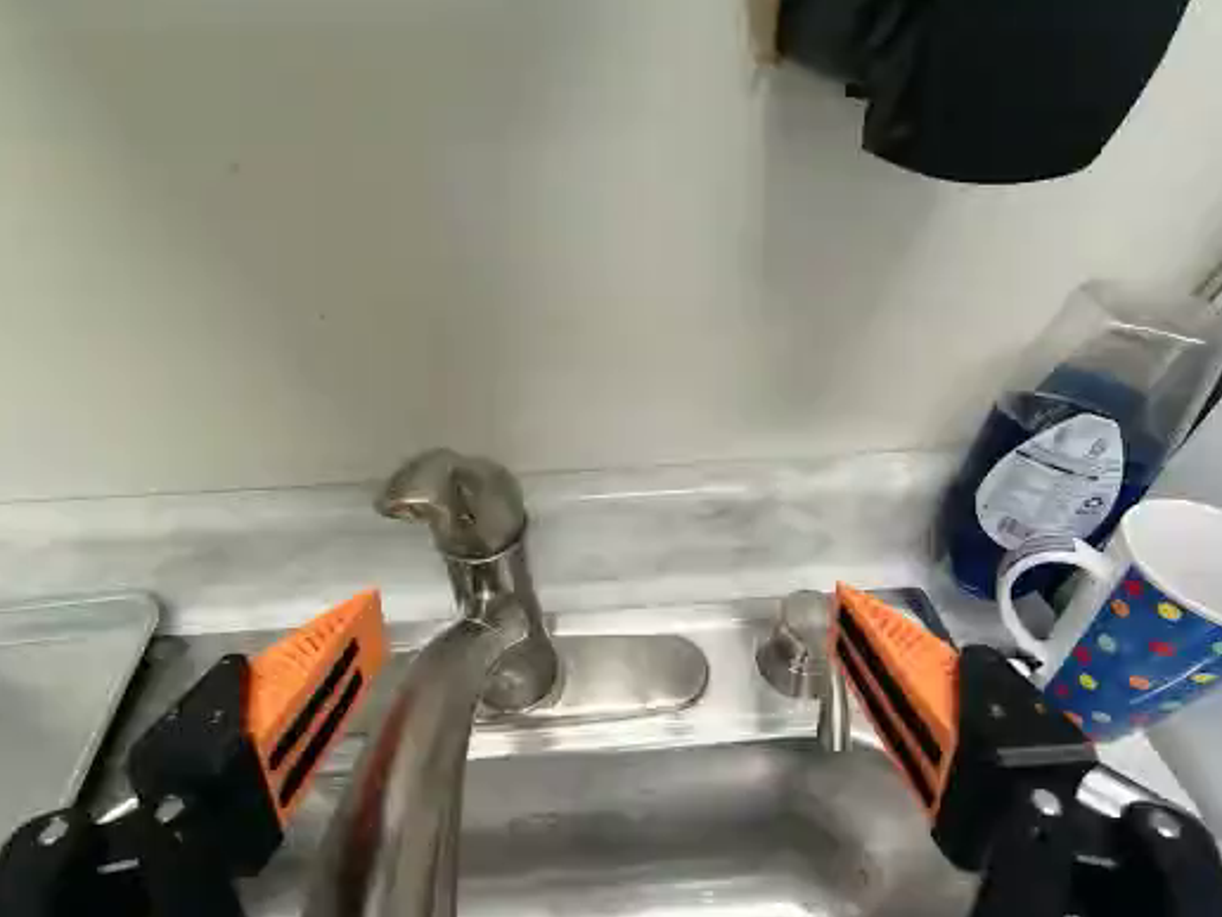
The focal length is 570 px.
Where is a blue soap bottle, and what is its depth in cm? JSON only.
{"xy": [1104, 394], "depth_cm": 29.3}
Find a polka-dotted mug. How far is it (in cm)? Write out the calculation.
Position in the image: (1192, 591)
Opposite edges: (1118, 532), (1210, 687)
Size in the image = sqrt((1210 - 1118)^2 + (687 - 532)^2) = 180 px
Actual size ≈ 9.0 cm
Distance = focal length * actual size / size in the image = 570 * 9.0 / 180 = 28.5 cm
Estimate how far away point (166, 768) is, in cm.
10.2
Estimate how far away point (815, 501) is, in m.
0.408
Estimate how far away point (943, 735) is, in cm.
11.9
